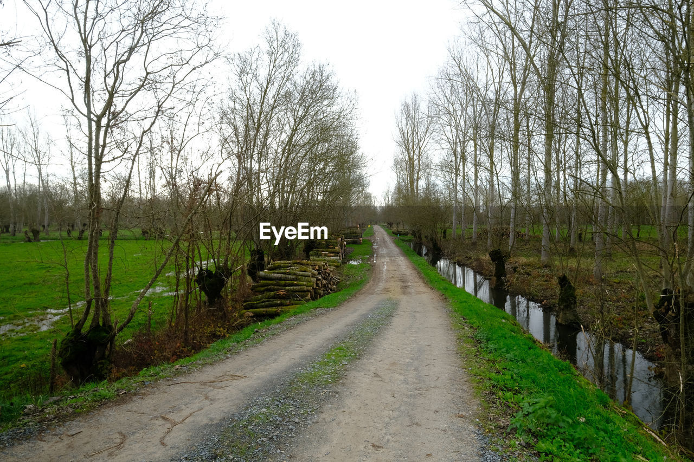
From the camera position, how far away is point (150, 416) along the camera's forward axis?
16.1 ft

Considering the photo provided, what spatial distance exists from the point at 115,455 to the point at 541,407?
200 inches

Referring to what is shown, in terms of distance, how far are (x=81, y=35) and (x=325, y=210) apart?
2076 cm

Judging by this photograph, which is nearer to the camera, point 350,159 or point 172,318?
point 172,318

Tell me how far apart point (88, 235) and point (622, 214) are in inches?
449

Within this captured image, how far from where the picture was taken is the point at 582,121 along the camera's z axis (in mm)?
7602

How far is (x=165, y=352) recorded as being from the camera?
904cm

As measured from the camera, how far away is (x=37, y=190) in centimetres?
5309

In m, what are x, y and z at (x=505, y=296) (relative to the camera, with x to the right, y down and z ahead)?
(7.59, 3.14, 18.08)

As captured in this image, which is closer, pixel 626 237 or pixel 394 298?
pixel 626 237

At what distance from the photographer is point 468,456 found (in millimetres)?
3984

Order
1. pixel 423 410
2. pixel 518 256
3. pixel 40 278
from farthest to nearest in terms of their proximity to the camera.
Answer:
pixel 518 256 > pixel 40 278 > pixel 423 410

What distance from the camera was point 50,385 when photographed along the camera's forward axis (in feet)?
24.6

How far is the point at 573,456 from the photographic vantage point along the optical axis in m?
4.04

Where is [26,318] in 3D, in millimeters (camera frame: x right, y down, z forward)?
(-11074, 3019, 13070)

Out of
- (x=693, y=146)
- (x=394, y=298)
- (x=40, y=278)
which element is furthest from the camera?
(x=40, y=278)

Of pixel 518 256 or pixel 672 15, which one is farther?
pixel 518 256

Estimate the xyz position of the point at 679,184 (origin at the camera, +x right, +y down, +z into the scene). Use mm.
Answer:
(7090, -982, 8055)

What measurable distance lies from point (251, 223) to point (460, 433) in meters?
12.6

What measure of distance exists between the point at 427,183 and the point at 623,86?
35998 millimetres

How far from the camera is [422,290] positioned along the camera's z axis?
16547 mm

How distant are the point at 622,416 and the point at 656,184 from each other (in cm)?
588

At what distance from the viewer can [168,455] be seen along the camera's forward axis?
156 inches
